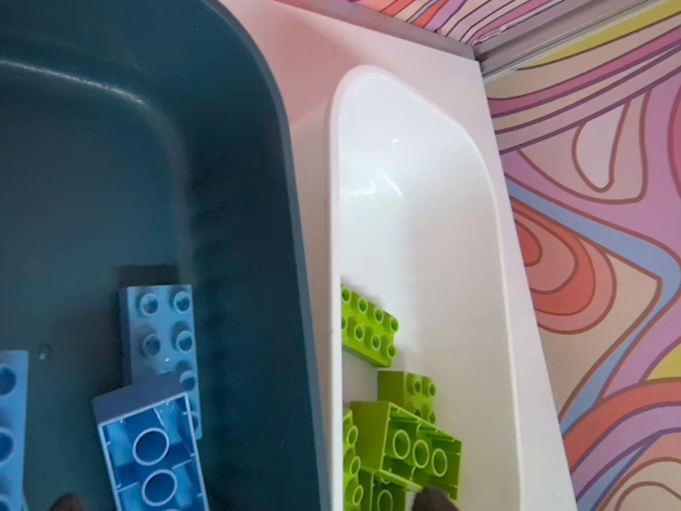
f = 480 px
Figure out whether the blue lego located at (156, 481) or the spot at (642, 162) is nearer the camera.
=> Should be the blue lego located at (156, 481).
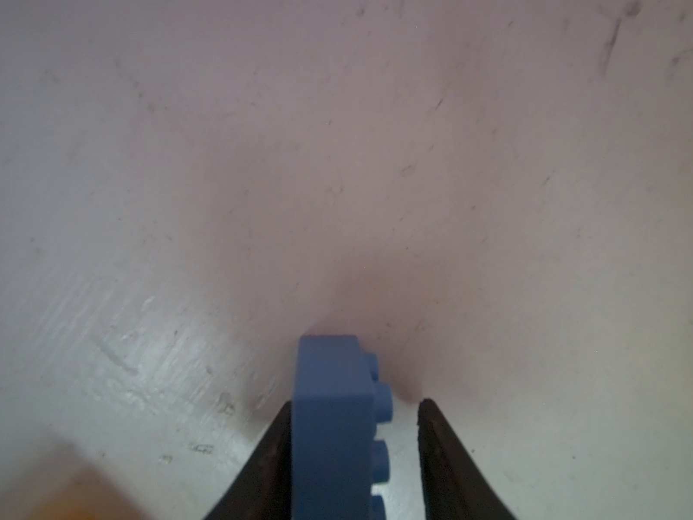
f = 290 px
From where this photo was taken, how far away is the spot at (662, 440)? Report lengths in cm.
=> 11.6 centimetres from the camera.
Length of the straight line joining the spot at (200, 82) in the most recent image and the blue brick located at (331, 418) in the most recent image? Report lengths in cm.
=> Close to 9.1 centimetres.
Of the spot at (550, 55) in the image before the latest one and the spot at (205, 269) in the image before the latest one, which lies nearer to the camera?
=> The spot at (205, 269) in the image before the latest one is closer to the camera.
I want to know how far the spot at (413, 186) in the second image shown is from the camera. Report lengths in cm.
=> Close to 9.3 centimetres.
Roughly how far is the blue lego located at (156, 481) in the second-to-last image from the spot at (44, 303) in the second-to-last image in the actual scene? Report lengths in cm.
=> 7.6 centimetres or so.
